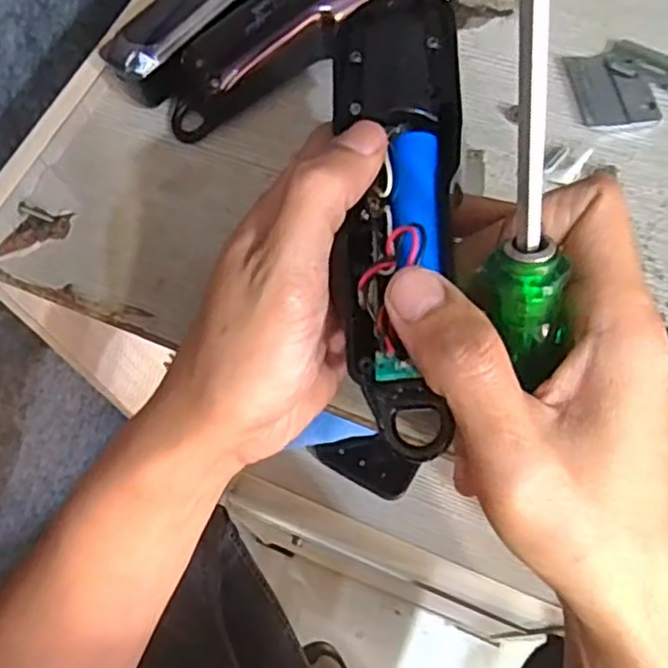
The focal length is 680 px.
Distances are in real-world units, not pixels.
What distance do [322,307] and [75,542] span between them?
13.7 centimetres

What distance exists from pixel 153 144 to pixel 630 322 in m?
0.25

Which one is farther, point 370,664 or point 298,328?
point 370,664

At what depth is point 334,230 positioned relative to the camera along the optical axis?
0.22m

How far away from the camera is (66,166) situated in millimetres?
350

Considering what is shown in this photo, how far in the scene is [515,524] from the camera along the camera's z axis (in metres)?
0.19

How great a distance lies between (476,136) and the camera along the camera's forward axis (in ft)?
1.10

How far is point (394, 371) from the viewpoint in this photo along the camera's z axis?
0.682ft

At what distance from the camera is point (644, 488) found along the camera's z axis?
0.643ft

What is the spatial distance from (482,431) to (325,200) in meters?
0.09

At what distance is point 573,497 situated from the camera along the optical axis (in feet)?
0.62

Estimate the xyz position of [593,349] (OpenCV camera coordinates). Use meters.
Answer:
(0.075, 0.005, 0.197)

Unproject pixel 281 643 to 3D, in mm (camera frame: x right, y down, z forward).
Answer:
(-56, 329, 720)

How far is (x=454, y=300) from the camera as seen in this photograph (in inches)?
7.72

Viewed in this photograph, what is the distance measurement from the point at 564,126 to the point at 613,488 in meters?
0.20

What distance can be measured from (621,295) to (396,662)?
1.00 m

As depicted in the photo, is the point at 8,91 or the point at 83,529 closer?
the point at 83,529

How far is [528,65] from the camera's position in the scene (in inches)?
6.19

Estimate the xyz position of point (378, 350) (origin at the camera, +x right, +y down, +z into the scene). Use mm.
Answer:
(14, 5, 211)

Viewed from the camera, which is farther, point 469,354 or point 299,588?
point 299,588

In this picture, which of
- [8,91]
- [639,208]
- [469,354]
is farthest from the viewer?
[8,91]

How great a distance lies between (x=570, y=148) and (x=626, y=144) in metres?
0.03

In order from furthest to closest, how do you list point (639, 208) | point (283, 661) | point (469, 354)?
point (283, 661) > point (639, 208) > point (469, 354)
